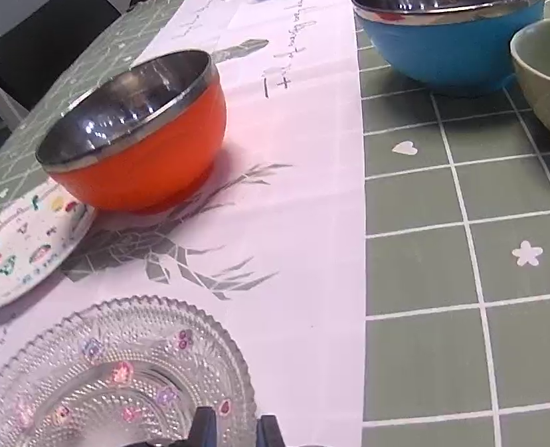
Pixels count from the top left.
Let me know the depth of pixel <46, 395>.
0.186 meters.
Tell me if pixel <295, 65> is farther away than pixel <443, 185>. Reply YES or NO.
YES.
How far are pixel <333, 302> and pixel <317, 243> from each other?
0.040 meters.
